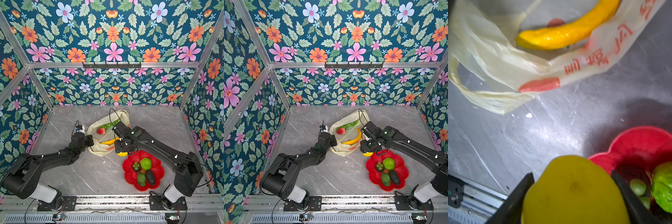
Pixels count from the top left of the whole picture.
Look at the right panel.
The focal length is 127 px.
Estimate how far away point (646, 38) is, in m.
0.195
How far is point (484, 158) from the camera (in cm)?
29.5
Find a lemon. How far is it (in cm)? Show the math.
Pixel: (574, 193)
Edge pixels: (528, 189), (619, 189)
Size in pixels = 619 - 528 = 91 px
Physical size ≈ 5.1 cm
Depth = focal length * physical size / size in pixels = 127 * 5.1 / 91 = 7.1 cm
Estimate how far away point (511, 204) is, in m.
0.062
